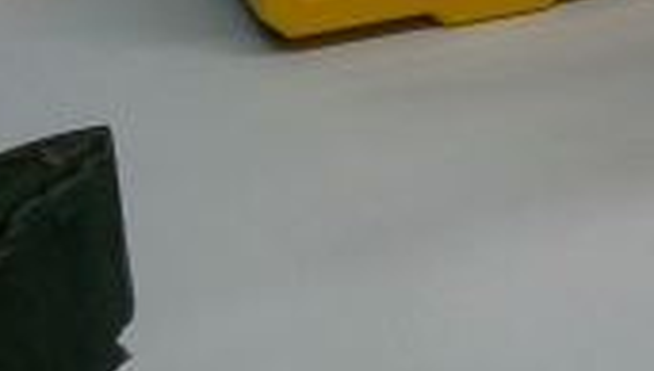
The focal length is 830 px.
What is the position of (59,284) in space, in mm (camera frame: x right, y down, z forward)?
(-24, 9, 80)

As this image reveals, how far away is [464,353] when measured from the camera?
0.209 m

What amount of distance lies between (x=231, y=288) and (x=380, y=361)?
4.7 cm

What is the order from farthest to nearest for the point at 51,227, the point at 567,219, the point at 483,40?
1. the point at 483,40
2. the point at 567,219
3. the point at 51,227

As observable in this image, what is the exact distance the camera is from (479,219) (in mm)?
248

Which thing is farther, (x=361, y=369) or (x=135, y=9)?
(x=135, y=9)

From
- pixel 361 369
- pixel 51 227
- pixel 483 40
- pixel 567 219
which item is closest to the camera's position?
pixel 51 227

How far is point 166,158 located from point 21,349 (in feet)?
0.668

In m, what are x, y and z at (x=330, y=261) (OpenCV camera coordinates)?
(0.002, 0.021, 0.237)

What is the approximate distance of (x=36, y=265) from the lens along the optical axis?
77 mm

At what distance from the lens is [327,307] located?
0.734 feet

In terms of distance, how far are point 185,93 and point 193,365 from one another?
122 mm

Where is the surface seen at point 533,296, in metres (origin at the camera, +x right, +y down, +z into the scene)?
(0.056, 0.030, 0.223)

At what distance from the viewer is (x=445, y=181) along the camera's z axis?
26.2cm

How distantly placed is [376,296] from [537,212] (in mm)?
60

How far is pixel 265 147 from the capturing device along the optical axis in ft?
0.914

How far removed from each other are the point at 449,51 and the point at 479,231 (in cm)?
10.5

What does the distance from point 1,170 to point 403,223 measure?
17.4 centimetres

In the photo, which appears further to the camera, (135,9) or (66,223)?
(135,9)

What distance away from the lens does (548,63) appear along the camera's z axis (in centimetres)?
31.7

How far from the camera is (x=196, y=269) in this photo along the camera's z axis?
23.7cm

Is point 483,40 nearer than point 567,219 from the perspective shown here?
No

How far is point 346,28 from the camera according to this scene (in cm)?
34.0
